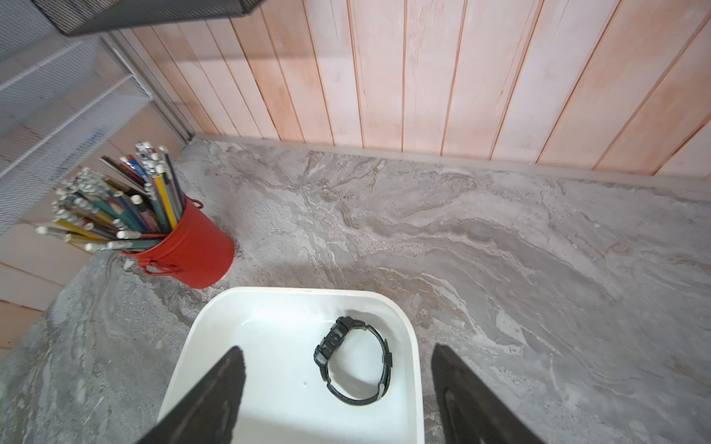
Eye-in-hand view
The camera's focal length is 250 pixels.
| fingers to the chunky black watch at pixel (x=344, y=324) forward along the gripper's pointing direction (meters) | 0.130 |
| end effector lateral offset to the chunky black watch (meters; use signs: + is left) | -0.002 |
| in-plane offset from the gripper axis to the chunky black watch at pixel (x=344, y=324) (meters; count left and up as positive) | -0.002, -0.127 |
